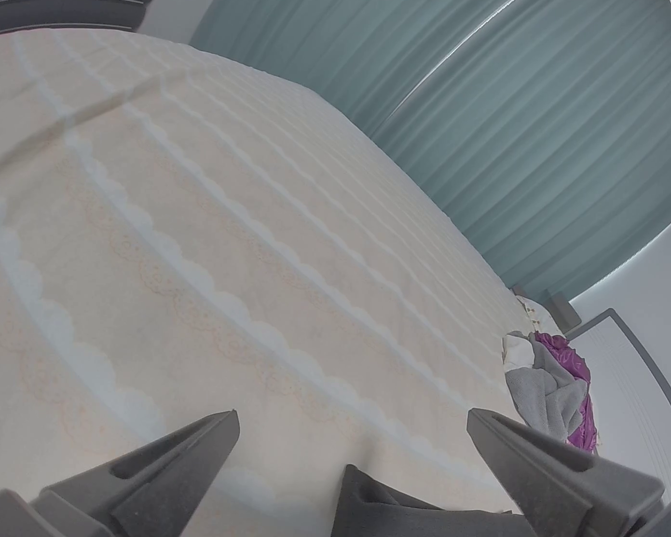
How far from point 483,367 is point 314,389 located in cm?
29.9

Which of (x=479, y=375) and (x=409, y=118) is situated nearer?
(x=479, y=375)

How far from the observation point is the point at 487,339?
394mm

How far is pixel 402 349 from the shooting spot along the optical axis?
219 mm

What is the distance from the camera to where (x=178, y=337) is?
112 mm

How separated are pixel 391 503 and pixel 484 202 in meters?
1.542

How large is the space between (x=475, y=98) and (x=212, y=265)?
1527 mm

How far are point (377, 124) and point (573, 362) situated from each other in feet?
4.634

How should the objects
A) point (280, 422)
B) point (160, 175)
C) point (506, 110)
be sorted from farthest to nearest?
point (506, 110)
point (160, 175)
point (280, 422)

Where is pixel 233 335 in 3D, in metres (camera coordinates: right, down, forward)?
(-0.057, 0.036, 0.132)

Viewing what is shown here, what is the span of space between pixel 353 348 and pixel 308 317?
42mm

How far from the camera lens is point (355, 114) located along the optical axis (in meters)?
1.330

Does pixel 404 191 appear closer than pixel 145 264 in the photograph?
No

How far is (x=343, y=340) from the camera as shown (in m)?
0.182

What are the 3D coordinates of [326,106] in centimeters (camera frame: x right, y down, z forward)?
(-4.4, -66.8, 94.4)

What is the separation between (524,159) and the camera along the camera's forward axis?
110.8 cm

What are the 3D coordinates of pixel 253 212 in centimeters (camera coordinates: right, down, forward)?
(-7.1, -4.9, 21.3)

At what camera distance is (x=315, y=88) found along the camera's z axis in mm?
1335

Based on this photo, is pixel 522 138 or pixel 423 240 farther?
pixel 522 138

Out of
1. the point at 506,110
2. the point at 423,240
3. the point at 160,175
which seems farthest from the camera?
the point at 506,110

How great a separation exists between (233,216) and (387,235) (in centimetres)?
24.3

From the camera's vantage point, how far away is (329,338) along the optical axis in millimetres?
174

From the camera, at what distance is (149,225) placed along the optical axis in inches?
5.49
